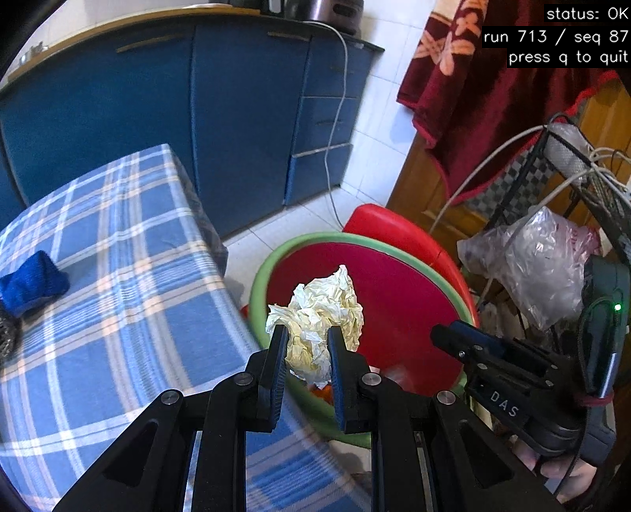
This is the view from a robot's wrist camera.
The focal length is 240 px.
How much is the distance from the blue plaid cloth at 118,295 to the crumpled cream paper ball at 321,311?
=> 14.5 cm
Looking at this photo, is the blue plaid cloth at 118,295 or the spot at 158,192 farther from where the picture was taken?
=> the spot at 158,192
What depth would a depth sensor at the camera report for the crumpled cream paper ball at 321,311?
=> 12.6 cm
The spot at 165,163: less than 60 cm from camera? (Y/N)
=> Y
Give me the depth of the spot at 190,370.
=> 12.1 cm
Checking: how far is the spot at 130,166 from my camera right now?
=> 23.5 cm
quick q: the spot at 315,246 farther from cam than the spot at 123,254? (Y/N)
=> Y
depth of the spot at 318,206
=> 114.8 cm
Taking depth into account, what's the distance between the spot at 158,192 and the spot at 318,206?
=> 98.7 cm
